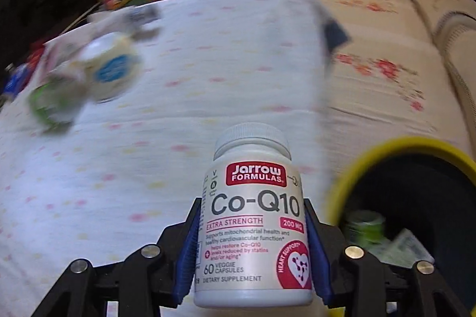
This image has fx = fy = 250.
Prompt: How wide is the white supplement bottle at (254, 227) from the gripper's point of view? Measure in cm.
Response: roughly 4.1 cm

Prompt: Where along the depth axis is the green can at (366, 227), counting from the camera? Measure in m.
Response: Estimated at 0.294 m.

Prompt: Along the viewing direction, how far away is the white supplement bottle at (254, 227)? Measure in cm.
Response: About 8.3 cm from the camera.

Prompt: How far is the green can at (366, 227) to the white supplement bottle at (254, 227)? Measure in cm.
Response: Roughly 27.5 cm in a straight line.

